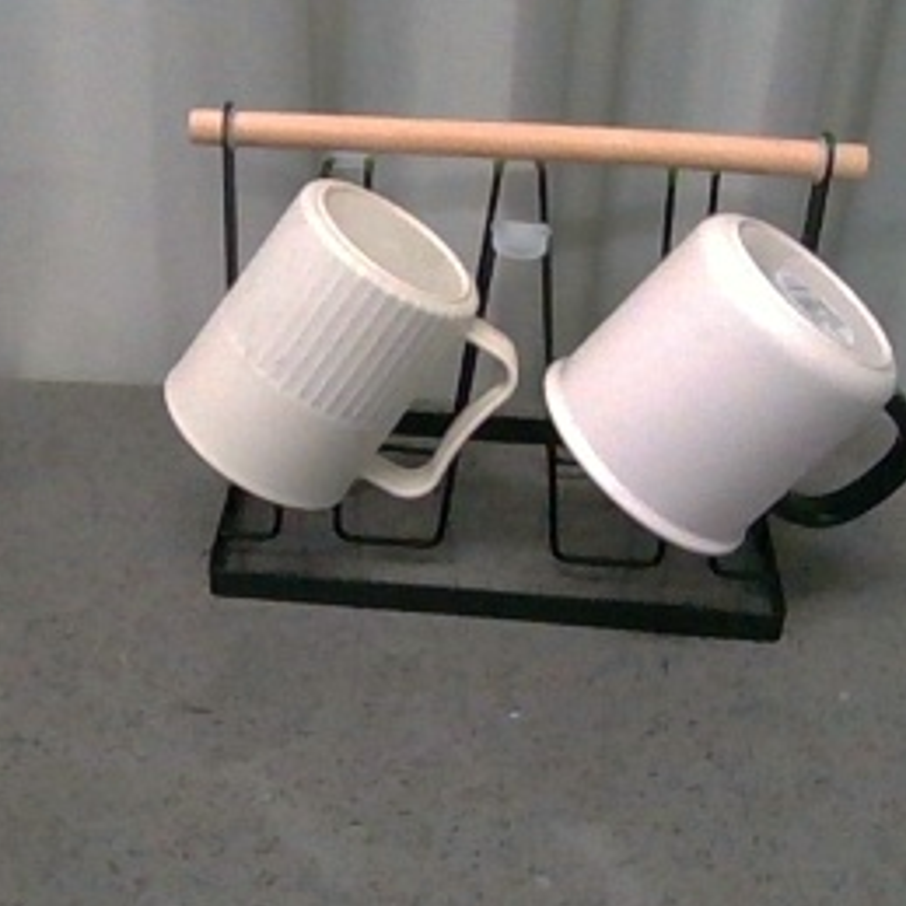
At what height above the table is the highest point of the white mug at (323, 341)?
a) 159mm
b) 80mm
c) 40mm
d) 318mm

a

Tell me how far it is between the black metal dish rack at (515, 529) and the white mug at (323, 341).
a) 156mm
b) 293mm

a

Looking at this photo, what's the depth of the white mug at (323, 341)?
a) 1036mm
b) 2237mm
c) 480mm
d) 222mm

c

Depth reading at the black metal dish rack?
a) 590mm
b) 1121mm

a

